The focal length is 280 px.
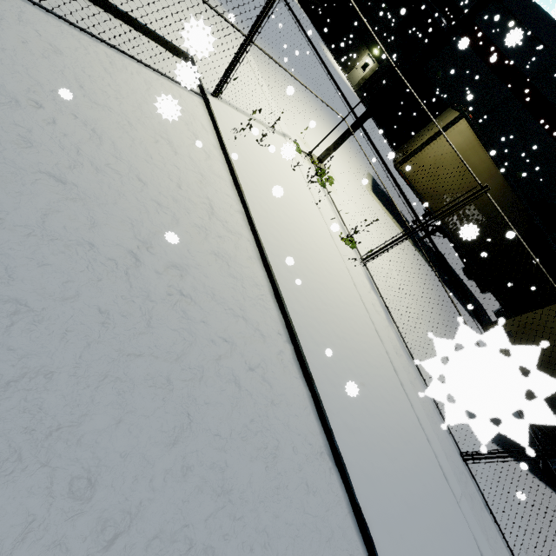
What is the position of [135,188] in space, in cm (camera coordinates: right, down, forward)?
(-183, -115, 359)

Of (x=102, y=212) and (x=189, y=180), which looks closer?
(x=102, y=212)

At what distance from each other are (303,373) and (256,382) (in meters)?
0.87

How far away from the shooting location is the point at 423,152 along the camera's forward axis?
35.2ft

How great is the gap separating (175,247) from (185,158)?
6.10ft

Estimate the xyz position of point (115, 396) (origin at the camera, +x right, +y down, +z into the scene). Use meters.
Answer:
(-1.39, 1.02, 2.38)

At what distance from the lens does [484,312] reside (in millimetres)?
15641

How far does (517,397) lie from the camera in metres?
0.42

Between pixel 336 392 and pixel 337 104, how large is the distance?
18474 millimetres

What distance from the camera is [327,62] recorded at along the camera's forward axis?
2180cm

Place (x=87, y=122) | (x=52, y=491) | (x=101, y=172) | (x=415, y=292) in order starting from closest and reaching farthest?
1. (x=52, y=491)
2. (x=101, y=172)
3. (x=87, y=122)
4. (x=415, y=292)

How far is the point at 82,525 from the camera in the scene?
6.30 feet

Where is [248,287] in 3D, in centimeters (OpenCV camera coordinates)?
(-44, 13, 411)

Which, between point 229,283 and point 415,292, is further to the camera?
point 415,292

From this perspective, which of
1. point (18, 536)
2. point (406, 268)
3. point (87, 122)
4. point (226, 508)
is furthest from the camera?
point (406, 268)

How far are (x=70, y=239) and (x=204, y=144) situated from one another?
324 centimetres

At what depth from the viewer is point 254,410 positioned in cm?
321

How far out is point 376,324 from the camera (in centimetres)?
591

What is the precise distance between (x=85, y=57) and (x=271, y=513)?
642cm

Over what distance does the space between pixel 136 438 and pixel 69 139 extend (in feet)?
11.1

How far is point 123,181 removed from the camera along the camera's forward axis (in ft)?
11.5

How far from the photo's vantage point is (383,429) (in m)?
4.40

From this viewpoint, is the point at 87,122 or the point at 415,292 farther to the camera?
the point at 415,292
